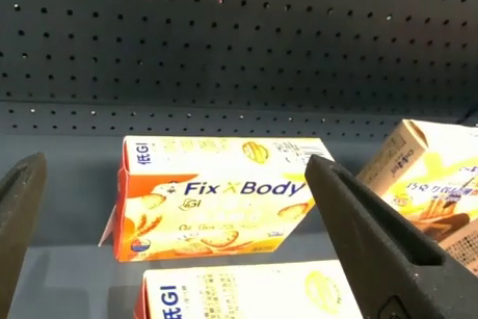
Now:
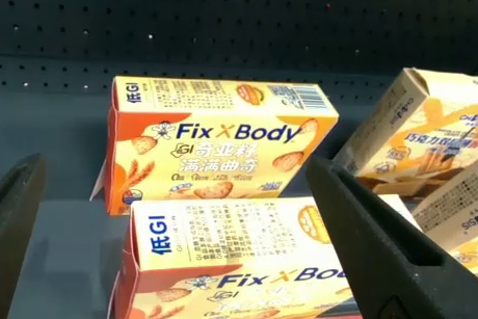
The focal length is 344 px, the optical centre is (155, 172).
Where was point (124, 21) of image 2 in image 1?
[132, 69]
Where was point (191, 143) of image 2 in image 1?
[199, 199]
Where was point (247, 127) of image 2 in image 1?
[253, 183]
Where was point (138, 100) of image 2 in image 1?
[148, 161]
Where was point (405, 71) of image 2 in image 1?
[404, 122]
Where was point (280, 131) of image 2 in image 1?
[284, 186]
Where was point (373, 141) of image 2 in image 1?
[375, 187]
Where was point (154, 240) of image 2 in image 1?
[166, 312]
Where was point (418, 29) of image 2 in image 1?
[415, 73]
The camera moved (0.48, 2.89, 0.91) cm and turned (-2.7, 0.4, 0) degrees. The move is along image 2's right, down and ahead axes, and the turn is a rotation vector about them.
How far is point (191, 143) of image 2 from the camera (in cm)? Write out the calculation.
Same point in image 1: (199, 199)
Lens distortion: small
With the camera's turn undone = (199, 199) rotated by (2.7, -0.4, 0) degrees = (196, 183)
Parallax in y = 183 - 143 = 40 px
Pixels from centre = 183 - 172 = 11 px
Depth = (focal length * move down - pixels from centre * move ahead) / parallax = (344 * 2.89 - 11 * 0.91) / 40 = (994.16 - 10.01) / 40 = 984.15 / 40 = 24.6 cm
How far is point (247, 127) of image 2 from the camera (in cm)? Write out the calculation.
Same point in image 1: (253, 183)
Lens distortion: small
With the camera's turn undone = (253, 183) rotated by (2.7, -0.4, 0) degrees = (250, 167)
Parallax in y = 167 - 127 = 40 px
Pixels from centre = 167 - 172 = -5 px
Depth = (focal length * move down - pixels from centre * move ahead) / parallax = (344 * 2.89 - (-5) * 0.91) / 40 = (994.16 - (-4.55)) / 40 = 998.71 / 40 = 25.0 cm
